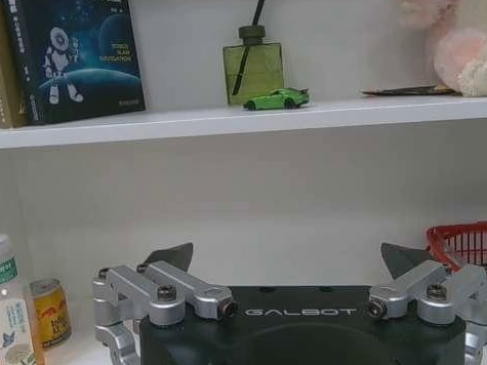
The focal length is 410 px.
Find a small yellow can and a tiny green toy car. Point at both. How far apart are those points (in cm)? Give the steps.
Small yellow can: at (50, 301), depth: about 60.6 cm
Tiny green toy car: at (287, 98), depth: about 47.3 cm
Gap across the image: about 45.3 cm
Depth gap = 60.6 - 47.3 = 13.3 cm
Total distance = sqrt(gap across the image^2 + depth gap^2) = sqrt(45.3^2 + 13.3^2) = 47.2 cm
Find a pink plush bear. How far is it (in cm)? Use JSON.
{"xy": [481, 4], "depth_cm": 51.2}
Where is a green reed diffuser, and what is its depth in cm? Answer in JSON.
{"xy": [252, 63], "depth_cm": 61.4}
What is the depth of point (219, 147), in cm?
68.3
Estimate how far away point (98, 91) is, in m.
0.57
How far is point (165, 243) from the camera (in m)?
0.73
